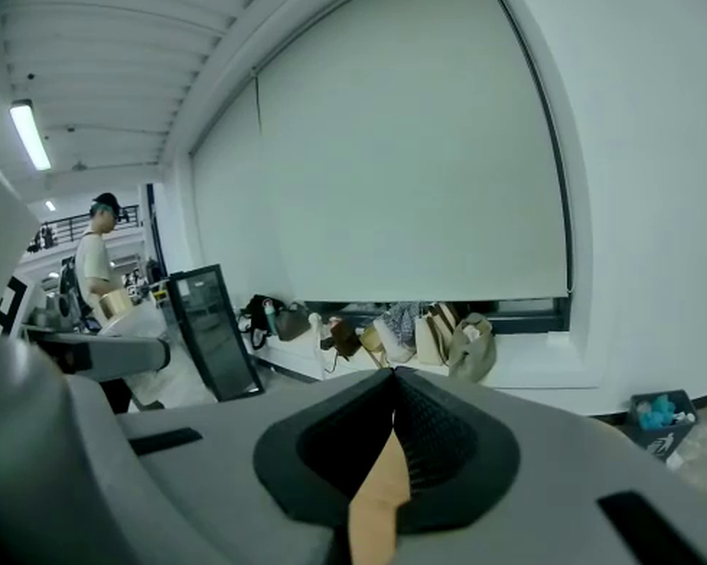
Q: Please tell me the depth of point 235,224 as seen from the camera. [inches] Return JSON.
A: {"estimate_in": 78.4}
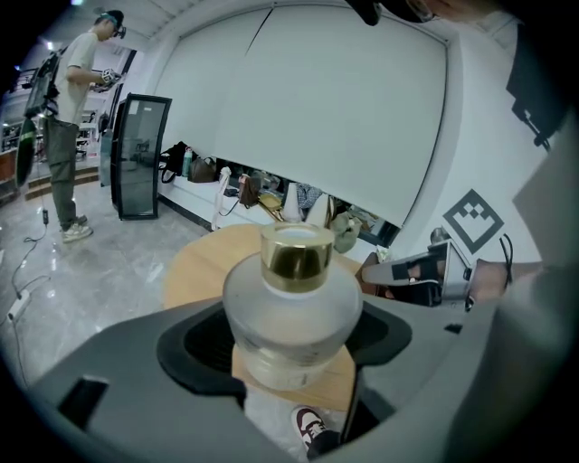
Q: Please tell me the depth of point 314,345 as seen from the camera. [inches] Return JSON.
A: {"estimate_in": 2.4}
